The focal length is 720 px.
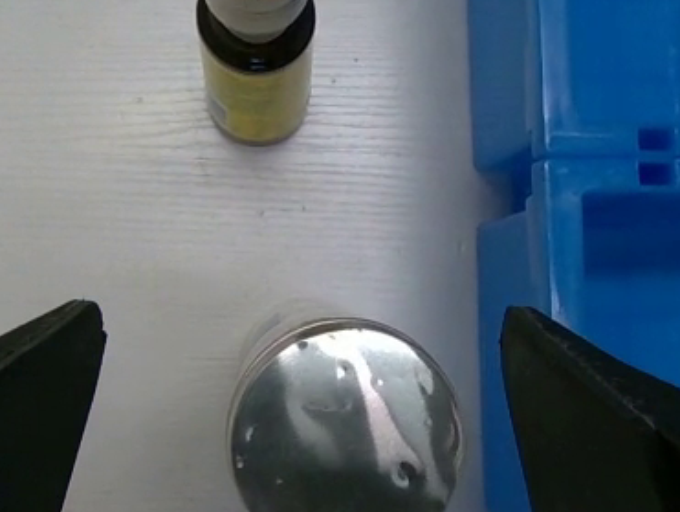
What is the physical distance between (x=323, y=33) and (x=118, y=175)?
4.39 inches

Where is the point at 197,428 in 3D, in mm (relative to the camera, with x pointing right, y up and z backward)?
(-62, -75, -313)

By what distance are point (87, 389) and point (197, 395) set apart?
6.87 inches

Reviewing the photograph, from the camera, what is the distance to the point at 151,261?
31.3 centimetres

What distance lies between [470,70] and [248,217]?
122mm

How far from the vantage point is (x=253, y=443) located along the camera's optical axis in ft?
0.553

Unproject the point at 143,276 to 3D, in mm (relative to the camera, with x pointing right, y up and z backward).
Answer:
(-86, -9, -312)

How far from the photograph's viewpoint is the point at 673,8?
340 millimetres

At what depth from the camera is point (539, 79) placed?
0.221 metres

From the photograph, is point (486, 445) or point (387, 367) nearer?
point (387, 367)

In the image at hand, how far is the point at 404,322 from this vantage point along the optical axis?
324 mm

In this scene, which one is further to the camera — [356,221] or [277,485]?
[356,221]

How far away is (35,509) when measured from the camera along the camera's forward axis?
0.118m

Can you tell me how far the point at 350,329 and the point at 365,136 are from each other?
16.8cm

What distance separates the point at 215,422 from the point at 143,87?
151mm

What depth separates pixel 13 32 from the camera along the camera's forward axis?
1.014 ft

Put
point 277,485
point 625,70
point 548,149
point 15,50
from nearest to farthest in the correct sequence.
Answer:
point 277,485 < point 548,149 < point 15,50 < point 625,70

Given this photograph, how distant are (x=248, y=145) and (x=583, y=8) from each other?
6.67 inches

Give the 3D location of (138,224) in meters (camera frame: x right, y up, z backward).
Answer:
(-0.088, 0.014, -0.312)

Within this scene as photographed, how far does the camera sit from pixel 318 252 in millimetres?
321

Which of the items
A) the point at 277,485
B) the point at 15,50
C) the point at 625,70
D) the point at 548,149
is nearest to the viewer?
the point at 277,485

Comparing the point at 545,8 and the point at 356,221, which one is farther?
the point at 356,221

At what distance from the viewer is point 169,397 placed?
312 mm
